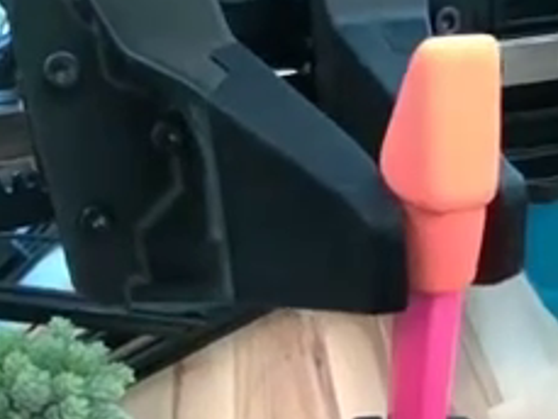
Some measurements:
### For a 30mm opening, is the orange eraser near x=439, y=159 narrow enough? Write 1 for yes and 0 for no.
1

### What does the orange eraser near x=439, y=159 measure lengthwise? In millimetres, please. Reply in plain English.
Lengthwise, the orange eraser near x=439, y=159 comes in at around 29mm.

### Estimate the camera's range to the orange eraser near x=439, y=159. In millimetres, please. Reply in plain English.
The orange eraser near x=439, y=159 sits 89mm from the camera.

